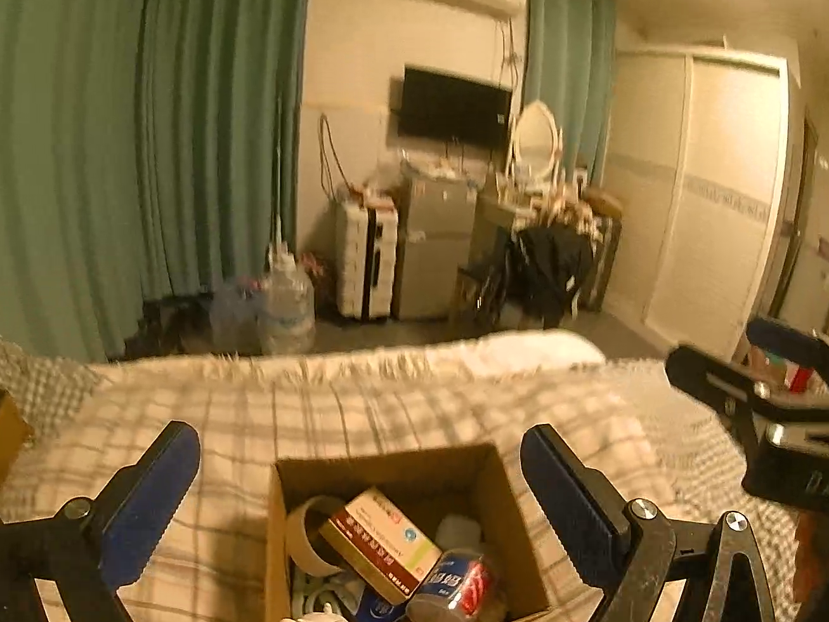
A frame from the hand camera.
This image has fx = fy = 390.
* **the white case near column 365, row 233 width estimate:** 29.5 cm.
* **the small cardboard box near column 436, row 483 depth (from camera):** 38.4 cm.
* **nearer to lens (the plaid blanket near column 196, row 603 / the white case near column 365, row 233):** The plaid blanket.
